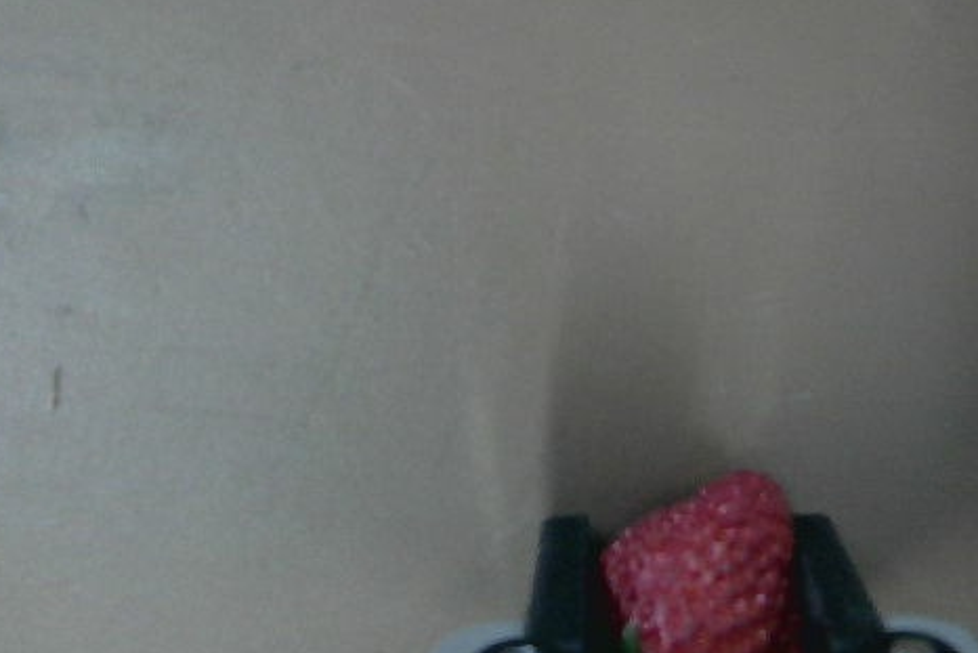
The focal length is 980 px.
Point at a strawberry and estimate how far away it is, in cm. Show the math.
Position in the image: (699, 572)
Endpoints: (615, 605), (791, 594)
Size in pixels = √((791 - 615)² + (605 - 594)²) = 176 px
Physical size ≈ 2.5 cm
Depth = focal length · physical size / size in pixels = 980 · 2.5 / 176 = 13.9 cm
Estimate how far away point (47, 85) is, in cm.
13.8
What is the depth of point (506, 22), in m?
0.14
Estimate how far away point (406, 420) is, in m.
0.15
